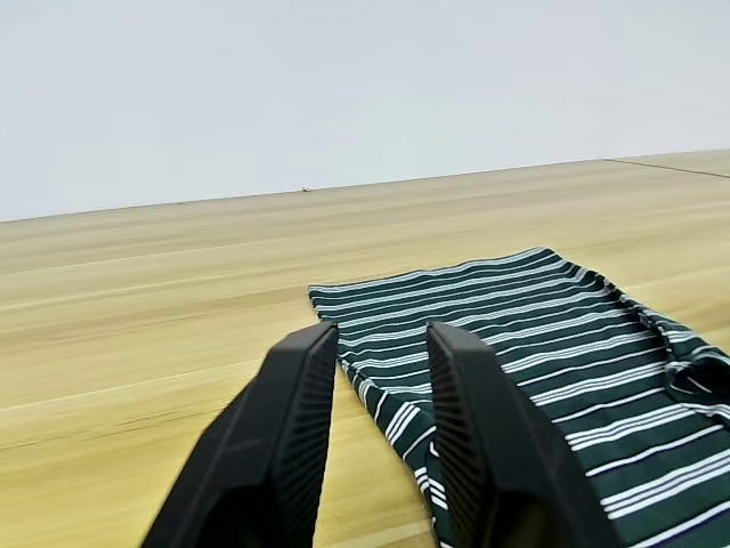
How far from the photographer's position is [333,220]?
23.51 inches

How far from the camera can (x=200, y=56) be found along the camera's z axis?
64.1 cm

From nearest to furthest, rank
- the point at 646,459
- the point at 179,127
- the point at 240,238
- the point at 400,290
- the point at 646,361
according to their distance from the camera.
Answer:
1. the point at 646,459
2. the point at 646,361
3. the point at 400,290
4. the point at 240,238
5. the point at 179,127

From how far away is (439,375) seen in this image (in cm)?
8.0

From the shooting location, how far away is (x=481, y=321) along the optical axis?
0.31m

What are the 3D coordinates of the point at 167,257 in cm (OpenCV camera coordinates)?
(-27.9, -5.5, 47.5)

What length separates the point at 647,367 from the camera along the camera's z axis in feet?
0.81

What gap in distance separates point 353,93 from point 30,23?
0.56m

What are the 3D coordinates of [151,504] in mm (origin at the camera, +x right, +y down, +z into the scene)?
(-118, 111, 185)

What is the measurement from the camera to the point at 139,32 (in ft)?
1.98

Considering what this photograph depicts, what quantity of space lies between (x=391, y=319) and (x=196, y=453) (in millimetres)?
270

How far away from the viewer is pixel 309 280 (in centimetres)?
40.2

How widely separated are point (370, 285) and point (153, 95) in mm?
616

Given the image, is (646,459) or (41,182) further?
(41,182)

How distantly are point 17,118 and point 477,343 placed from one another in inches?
36.26

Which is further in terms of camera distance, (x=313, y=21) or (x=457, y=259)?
(x=313, y=21)

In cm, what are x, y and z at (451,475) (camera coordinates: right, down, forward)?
(1.6, 3.6, 7.0)

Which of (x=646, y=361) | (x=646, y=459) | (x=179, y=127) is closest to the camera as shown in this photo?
(x=646, y=459)

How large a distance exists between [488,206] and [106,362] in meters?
0.61

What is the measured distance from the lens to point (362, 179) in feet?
2.71

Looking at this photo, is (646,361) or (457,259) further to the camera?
(457,259)

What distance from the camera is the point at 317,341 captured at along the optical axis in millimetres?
79

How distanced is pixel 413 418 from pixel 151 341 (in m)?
0.24
